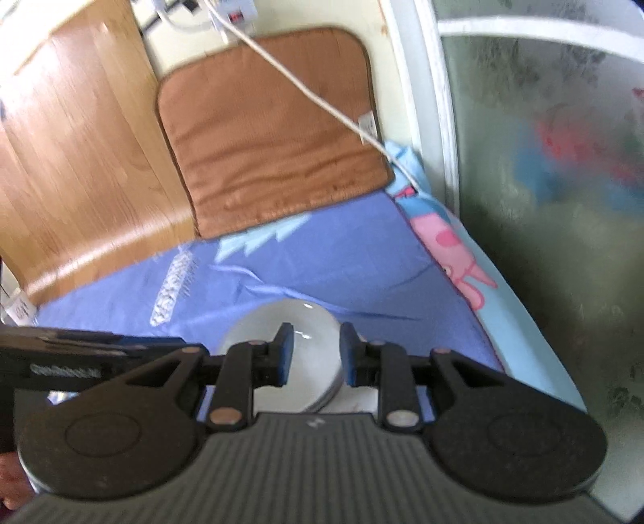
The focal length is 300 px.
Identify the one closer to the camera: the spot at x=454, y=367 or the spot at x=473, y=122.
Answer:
the spot at x=454, y=367
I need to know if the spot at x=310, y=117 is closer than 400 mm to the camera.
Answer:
nope
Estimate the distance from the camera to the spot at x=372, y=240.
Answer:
approx. 365 mm
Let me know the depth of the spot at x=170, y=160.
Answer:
approx. 509 mm
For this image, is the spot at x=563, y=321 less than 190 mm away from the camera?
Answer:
nope
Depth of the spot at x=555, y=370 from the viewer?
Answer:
approx. 180 mm
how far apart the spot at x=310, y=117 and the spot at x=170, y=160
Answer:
approx. 278 mm
